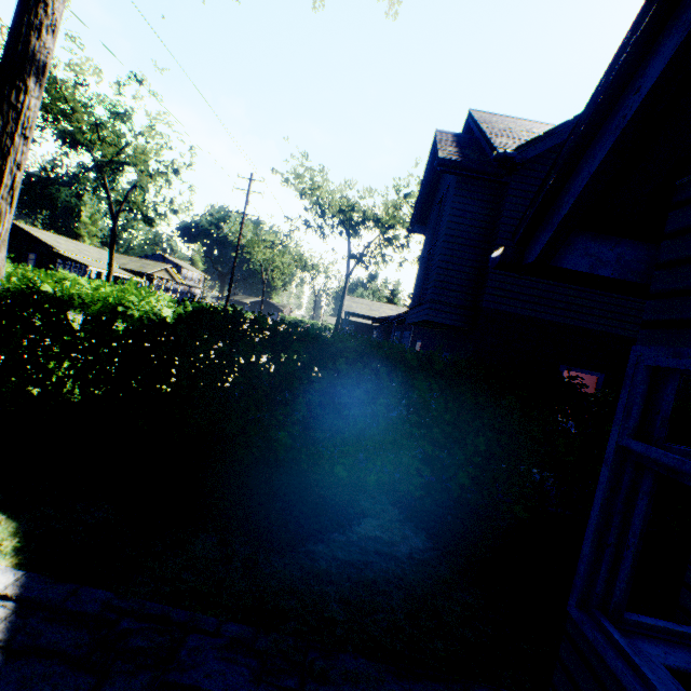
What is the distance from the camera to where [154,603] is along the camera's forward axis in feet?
8.59

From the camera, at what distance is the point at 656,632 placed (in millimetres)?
1921

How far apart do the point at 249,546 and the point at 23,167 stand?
627 centimetres

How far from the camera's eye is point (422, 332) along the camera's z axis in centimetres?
1544

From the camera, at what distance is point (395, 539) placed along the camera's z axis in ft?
13.5

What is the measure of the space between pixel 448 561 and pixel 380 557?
31.9 inches

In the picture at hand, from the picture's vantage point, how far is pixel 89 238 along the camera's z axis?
224 ft

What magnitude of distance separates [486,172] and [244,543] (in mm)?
8584

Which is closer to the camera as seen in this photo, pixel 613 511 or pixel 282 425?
pixel 613 511

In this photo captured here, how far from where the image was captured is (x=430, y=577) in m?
3.58

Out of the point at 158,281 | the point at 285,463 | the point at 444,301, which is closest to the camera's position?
the point at 285,463

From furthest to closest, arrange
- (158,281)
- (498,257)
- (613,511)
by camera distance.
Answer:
(158,281)
(498,257)
(613,511)

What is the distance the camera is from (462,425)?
4.96 metres

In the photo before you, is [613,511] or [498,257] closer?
[613,511]

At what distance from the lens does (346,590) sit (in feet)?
10.4

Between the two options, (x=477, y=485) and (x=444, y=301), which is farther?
(x=444, y=301)

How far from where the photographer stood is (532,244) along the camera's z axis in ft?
7.64

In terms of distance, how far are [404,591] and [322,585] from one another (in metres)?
0.80

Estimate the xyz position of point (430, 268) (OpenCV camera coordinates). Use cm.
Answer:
(247, -225, 1008)

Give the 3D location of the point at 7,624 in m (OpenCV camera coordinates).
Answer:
(-2.19, 1.81, 2.24)

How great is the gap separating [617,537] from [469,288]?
7.44 m

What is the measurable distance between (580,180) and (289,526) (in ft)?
13.1

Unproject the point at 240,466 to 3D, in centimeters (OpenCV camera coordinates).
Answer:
(-153, 176, 501)
